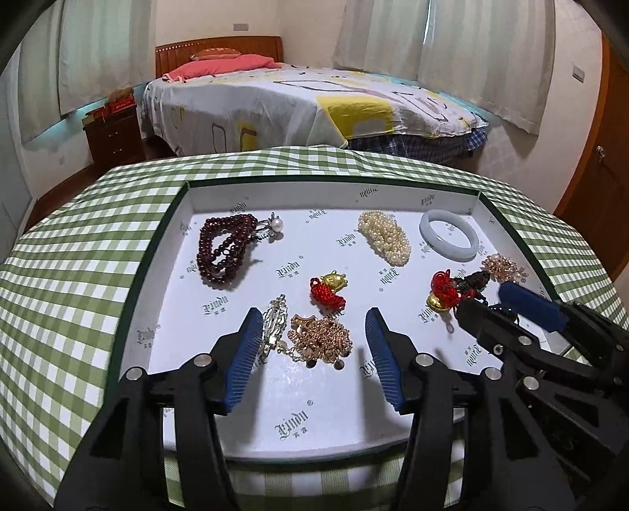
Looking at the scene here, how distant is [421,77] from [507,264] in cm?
172.0

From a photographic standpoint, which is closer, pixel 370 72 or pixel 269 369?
pixel 269 369

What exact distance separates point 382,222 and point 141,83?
2.268 meters

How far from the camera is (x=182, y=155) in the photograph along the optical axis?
100.7cm

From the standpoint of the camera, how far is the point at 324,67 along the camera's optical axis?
175.9 centimetres

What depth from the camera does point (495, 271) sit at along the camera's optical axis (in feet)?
0.607

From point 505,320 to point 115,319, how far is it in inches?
9.66

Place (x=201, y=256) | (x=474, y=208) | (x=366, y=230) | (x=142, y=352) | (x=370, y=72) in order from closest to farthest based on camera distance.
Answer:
(x=142, y=352) → (x=201, y=256) → (x=366, y=230) → (x=474, y=208) → (x=370, y=72)

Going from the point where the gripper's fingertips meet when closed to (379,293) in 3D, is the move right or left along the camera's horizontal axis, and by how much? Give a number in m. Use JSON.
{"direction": "right", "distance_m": 0.047}

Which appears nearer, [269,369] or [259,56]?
[269,369]

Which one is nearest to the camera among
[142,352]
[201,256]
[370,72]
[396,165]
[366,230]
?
[142,352]

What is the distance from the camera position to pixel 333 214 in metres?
0.229

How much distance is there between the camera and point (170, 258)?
0.166m

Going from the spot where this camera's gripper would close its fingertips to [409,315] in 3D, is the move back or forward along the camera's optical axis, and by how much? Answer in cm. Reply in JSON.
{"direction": "forward", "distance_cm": 2.7}

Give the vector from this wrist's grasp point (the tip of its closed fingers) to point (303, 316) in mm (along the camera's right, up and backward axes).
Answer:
(-7, -6, -22)

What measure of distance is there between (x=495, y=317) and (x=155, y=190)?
0.340 m

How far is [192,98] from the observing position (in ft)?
2.289

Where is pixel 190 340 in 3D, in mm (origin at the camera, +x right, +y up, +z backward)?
(-78, -55, -131)

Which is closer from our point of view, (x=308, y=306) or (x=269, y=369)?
(x=269, y=369)

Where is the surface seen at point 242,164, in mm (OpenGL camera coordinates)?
(-95, 116, -293)

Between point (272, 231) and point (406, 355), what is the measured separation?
0.494 feet

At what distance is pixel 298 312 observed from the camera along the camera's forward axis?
155 millimetres

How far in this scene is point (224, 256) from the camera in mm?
174

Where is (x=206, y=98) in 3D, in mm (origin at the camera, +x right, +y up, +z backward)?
(-356, 507, -618)

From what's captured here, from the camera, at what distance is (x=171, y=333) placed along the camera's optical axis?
13.2 cm

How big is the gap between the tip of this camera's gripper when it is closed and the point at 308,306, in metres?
0.029

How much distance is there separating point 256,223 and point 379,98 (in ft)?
1.579
